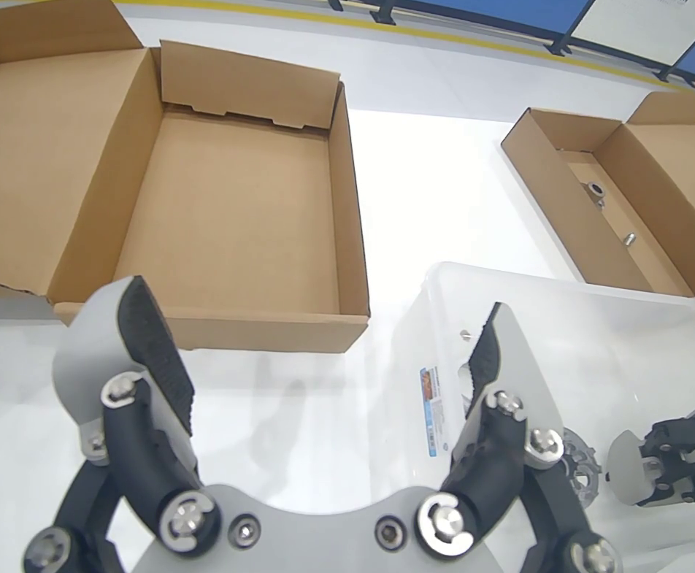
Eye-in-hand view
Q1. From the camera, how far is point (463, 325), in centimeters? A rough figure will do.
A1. 37

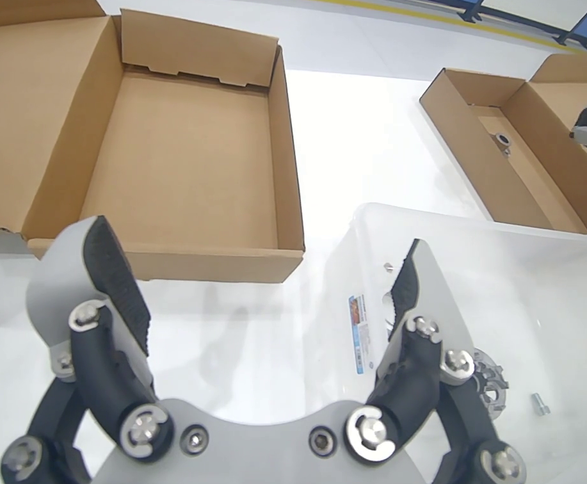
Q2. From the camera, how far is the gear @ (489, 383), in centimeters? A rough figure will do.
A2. 28

